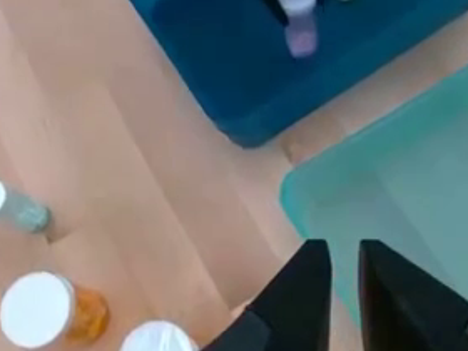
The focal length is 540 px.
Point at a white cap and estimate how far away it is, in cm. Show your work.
Position in the image: (37, 305)
Edges: (37, 273), (37, 348)
Span in the image = 348 - 273 = 75 px
Actual span ≈ 4.4 cm
Distance from the camera = focal length * actual span / span in the image = 540 * 4.4 / 75 = 31.7 cm
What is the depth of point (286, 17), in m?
0.372
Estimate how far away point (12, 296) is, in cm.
32.2
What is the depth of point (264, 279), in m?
0.376
